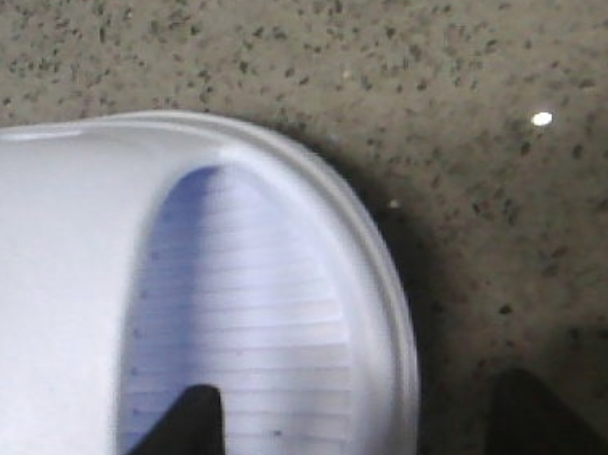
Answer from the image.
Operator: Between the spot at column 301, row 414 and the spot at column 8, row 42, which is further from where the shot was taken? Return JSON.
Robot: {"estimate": "spot at column 8, row 42"}
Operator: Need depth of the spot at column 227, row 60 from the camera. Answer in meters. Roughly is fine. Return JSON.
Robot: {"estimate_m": 0.20}
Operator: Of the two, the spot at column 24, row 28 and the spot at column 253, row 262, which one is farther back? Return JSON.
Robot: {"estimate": "spot at column 24, row 28"}
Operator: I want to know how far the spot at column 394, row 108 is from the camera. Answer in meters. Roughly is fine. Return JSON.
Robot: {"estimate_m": 0.18}
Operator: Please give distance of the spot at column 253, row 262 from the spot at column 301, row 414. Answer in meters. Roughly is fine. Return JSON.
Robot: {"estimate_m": 0.03}
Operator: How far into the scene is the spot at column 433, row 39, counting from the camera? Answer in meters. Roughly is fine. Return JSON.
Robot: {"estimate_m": 0.18}
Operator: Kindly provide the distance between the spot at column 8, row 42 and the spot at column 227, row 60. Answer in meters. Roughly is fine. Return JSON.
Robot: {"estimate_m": 0.07}
